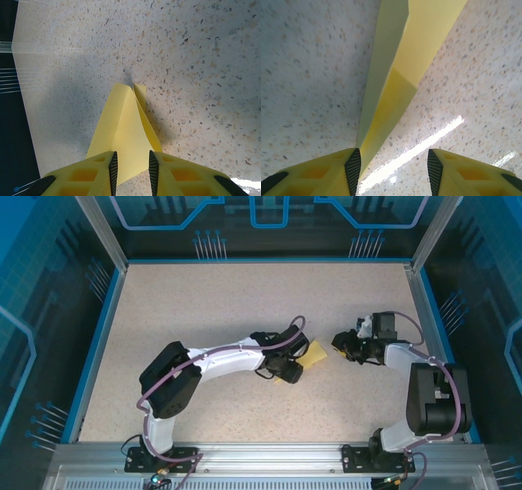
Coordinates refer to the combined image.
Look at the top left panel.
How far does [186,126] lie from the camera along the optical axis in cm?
12.8

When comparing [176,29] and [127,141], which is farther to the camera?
[127,141]

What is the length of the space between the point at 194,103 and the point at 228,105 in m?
0.024

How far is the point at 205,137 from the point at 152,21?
0.103 meters

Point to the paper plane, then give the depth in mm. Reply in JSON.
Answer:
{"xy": [122, 126], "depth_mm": 147}

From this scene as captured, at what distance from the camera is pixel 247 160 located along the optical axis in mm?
100

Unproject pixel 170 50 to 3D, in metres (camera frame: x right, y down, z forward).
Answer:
(0.032, -0.039, 0.127)

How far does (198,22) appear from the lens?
0.356ft

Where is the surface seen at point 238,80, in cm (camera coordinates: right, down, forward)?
(6.6, -1.2, 9.7)

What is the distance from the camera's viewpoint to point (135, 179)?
0.620 ft

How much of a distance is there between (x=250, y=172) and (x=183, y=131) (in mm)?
49

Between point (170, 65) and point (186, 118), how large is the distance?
0.147 ft

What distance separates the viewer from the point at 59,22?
27.8 centimetres

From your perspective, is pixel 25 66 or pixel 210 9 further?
pixel 25 66

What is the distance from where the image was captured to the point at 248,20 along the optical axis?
3.49 inches

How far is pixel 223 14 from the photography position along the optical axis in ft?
0.319

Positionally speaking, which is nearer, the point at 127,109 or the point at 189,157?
the point at 189,157

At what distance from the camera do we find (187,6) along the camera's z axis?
112 mm
